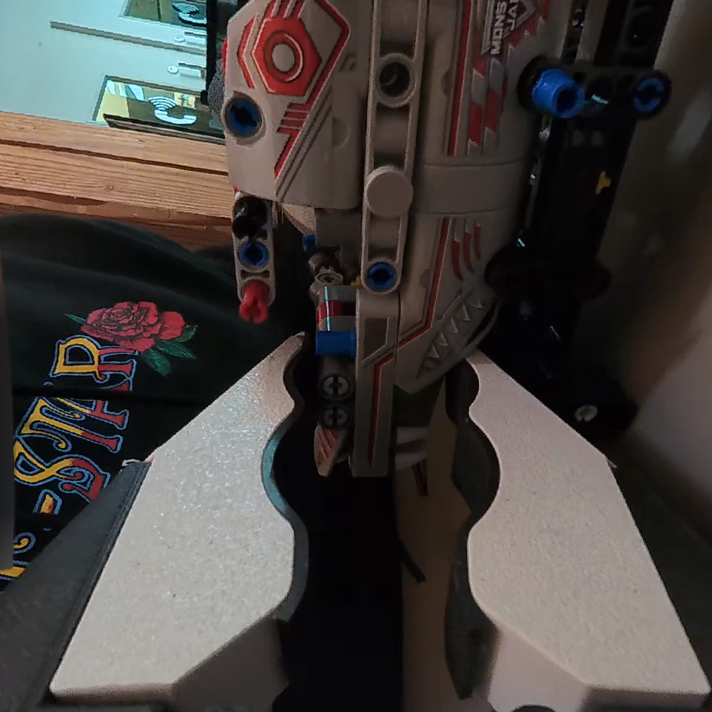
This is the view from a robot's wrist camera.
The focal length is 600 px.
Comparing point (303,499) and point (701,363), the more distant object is point (303,499).
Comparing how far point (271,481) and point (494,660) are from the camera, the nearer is point (494,660).
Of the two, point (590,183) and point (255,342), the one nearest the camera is point (590,183).
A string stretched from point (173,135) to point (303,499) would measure 77 cm.
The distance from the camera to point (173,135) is 95 cm.
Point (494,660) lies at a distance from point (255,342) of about 30 cm.
